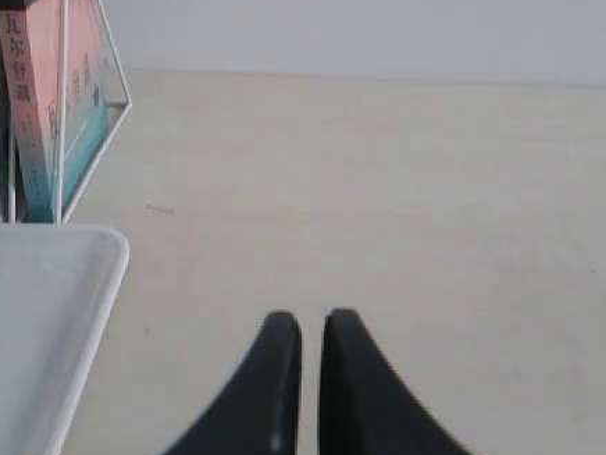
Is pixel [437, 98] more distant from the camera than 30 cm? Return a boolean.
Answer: true
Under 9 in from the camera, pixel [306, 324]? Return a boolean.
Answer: false
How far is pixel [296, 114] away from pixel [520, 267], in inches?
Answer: roughly 10.0 in
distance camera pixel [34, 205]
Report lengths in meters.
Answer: roughly 0.454 m
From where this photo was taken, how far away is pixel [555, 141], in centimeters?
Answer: roughly 58.1 cm
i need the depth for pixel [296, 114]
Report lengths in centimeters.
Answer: roughly 60.7 cm
